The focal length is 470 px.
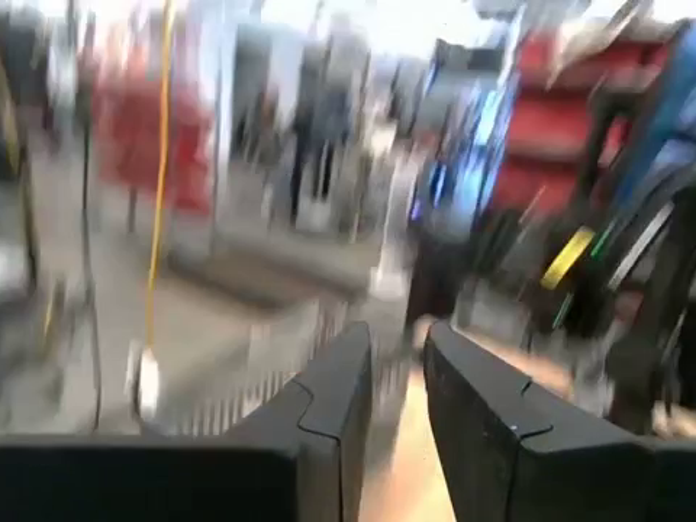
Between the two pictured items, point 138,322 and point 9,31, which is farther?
point 138,322

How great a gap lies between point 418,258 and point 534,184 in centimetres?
208.4

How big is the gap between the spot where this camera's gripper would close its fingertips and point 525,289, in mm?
402

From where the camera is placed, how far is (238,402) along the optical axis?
0.438m

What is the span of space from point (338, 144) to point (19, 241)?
2464mm

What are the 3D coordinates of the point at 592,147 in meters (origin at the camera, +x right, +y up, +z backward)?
(0.602, 0.280, -1.140)

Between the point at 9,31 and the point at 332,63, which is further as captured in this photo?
the point at 332,63

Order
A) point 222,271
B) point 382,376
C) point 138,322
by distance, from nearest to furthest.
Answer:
point 382,376 < point 138,322 < point 222,271

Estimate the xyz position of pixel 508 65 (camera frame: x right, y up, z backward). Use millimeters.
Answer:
(789, 959, -2291)

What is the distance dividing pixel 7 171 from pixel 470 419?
2.743m

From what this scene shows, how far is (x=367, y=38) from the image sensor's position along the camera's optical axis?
12.425ft

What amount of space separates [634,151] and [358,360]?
3.662ft

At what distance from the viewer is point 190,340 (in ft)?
7.921

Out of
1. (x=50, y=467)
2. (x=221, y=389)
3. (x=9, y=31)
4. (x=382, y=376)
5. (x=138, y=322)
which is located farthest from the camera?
(x=138, y=322)

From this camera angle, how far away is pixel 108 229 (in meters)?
3.882

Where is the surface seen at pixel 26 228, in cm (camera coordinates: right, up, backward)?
(-169.5, 17.2, -249.4)

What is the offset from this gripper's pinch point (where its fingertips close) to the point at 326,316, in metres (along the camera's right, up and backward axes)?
(-0.036, -0.043, -0.418)

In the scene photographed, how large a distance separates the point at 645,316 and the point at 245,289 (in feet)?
8.815

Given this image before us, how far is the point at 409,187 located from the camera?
326.9 cm

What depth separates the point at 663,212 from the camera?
20.82 inches

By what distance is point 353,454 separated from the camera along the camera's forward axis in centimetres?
6.6

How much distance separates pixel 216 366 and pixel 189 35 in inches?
141.67

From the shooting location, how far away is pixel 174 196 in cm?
359.6

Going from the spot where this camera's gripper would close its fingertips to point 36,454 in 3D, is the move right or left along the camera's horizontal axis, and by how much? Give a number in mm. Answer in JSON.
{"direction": "left", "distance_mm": 36}

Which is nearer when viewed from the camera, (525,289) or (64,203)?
(525,289)

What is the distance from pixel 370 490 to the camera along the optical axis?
1.775ft

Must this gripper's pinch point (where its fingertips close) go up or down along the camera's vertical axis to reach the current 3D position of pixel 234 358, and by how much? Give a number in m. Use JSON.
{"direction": "down", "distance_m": 0.069}
